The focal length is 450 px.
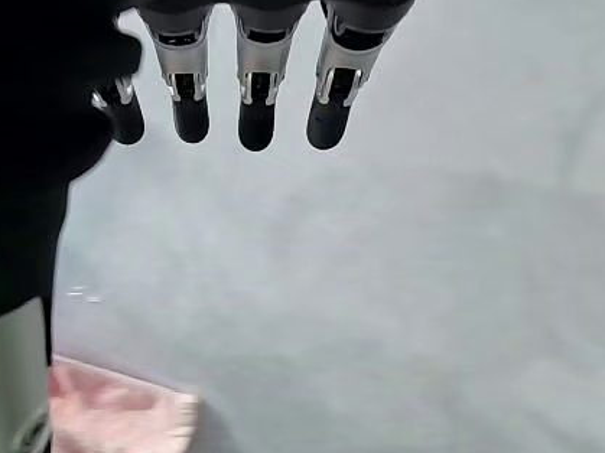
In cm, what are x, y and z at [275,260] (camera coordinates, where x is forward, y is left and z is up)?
(32.7, 2.0, -2.4)

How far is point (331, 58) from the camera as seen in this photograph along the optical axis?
0.140 metres

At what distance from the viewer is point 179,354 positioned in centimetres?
36.2

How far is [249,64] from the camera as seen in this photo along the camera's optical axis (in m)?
0.155

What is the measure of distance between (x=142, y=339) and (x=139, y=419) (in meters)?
0.065

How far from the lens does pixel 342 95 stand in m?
0.159

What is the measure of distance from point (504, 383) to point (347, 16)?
34.7cm

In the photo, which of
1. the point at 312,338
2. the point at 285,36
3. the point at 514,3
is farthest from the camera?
the point at 312,338

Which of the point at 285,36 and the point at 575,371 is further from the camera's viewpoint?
the point at 575,371

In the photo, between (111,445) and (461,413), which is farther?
(461,413)

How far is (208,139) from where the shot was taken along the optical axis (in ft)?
0.941

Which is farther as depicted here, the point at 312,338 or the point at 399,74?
the point at 312,338

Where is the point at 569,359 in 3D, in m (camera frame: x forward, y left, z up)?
(0.368, -0.189, -0.097)

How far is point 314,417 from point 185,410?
11.5cm

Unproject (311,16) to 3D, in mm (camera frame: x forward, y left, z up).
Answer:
(258, -3, 114)

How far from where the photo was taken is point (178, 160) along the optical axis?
29.3 centimetres

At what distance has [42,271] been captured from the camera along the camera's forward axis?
0.187ft

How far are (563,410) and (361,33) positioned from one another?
0.378m

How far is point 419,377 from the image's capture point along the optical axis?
0.375m

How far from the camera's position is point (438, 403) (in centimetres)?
38.7

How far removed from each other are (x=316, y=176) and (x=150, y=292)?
0.505 feet

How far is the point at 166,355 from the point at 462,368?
0.758ft

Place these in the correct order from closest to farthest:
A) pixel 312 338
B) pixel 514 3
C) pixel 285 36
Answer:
1. pixel 285 36
2. pixel 514 3
3. pixel 312 338
